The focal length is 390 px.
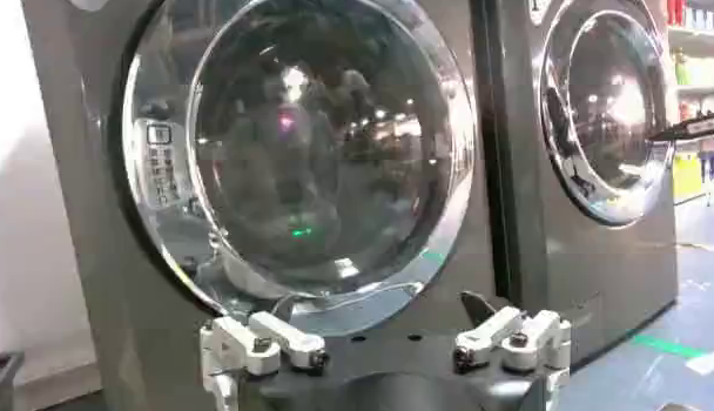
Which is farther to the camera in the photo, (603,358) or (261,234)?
(603,358)

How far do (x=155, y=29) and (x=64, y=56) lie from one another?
0.108 metres

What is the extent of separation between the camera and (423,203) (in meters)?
0.644

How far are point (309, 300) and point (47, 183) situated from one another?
3.668ft

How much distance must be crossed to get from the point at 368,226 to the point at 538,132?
429 mm

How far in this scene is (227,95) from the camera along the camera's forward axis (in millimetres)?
530

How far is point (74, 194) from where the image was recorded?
463mm

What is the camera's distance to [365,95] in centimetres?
61.8

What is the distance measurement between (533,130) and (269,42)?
1.796 ft

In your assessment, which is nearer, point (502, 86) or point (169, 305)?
point (169, 305)

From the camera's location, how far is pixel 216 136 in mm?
531

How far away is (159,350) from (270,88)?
1.254 ft

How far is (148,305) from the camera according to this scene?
1.571 feet

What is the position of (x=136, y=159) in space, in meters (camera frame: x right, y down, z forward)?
(-0.247, -0.052, 0.436)

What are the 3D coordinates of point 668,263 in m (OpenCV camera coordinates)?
(0.873, 0.163, 1.068)

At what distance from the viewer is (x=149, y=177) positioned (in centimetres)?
43.8

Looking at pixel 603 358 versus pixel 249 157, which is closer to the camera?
pixel 249 157

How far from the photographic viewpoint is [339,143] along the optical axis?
616 mm

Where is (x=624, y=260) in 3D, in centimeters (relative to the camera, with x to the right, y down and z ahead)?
(67.1, 13.7, 95.9)

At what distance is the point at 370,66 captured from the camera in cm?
60.8

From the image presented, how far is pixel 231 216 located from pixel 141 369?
0.219m
